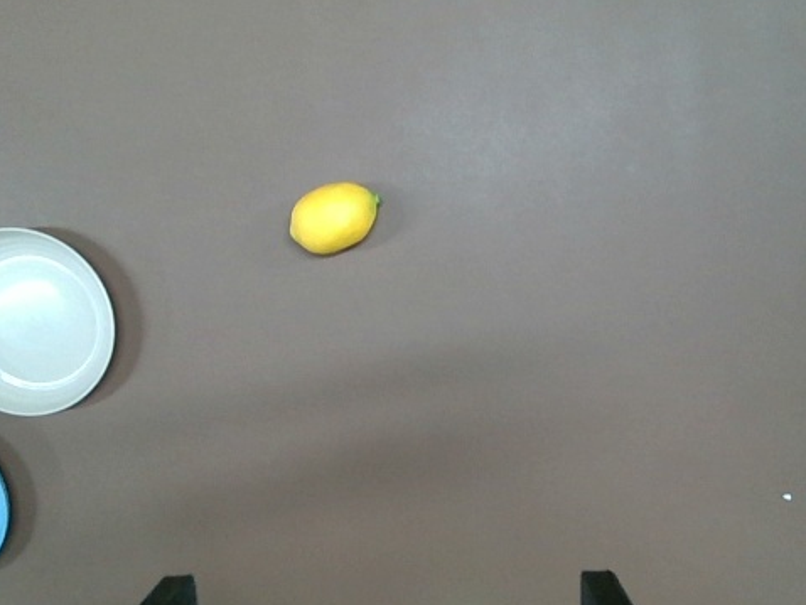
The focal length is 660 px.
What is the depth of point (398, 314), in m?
0.69
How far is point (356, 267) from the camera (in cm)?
68.3
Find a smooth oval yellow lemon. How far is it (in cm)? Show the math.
Location: (334, 216)
Edge pixels: (292, 218), (375, 218)
Size in pixels = 375 − 292 = 83 px
Physical size ≈ 7.9 cm
Depth = focal length × physical size ÷ size in pixels = 660 × 7.9 ÷ 83 = 62.8 cm
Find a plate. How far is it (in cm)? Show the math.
Location: (19, 307)
Edge pixels: (21, 230), (21, 415)
Size in pixels = 415 − 230 = 185 px
Physical size ≈ 19.7 cm
Depth = focal length × physical size ÷ size in pixels = 660 × 19.7 ÷ 185 = 70.3 cm
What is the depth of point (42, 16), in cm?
64.9
